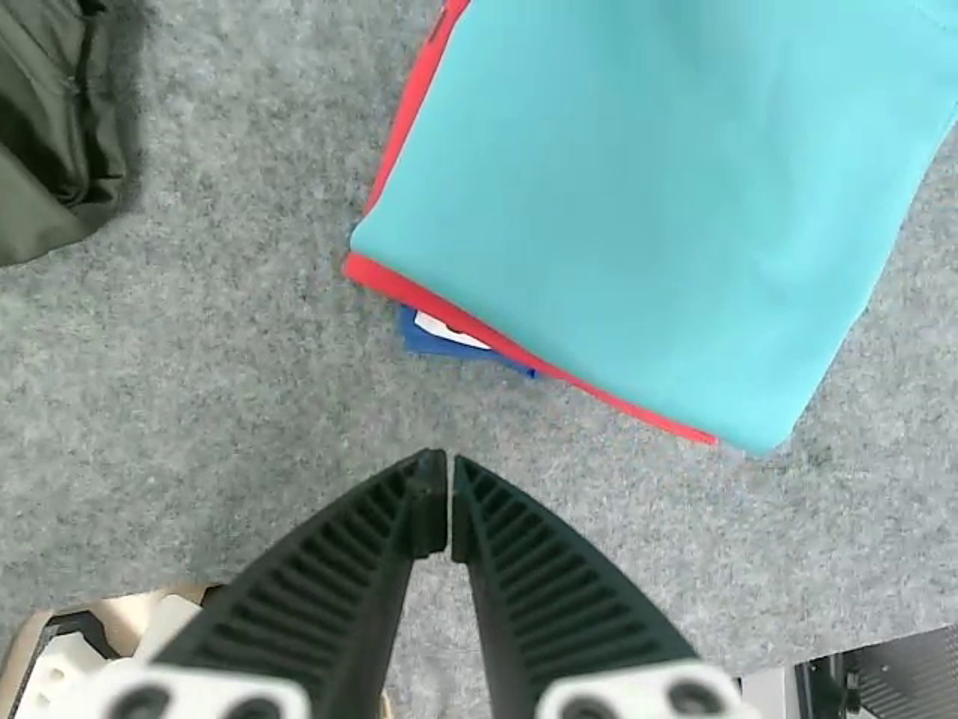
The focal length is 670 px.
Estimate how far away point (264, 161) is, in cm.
24.3
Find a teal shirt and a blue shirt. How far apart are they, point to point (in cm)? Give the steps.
Teal shirt: at (659, 196), depth ≈ 19.6 cm
Blue shirt: at (427, 342), depth ≈ 24.2 cm
Gap across the image ≈ 8.3 cm
Depth gap = 24.2 - 19.6 = 4.6 cm
Straight-line distance = √(gap across the image² + depth gap²) = √(8.3² + 4.6²) = 9.5 cm
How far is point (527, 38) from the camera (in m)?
0.192
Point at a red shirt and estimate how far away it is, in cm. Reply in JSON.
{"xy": [367, 270], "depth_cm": 21.8}
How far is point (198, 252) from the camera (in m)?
0.242
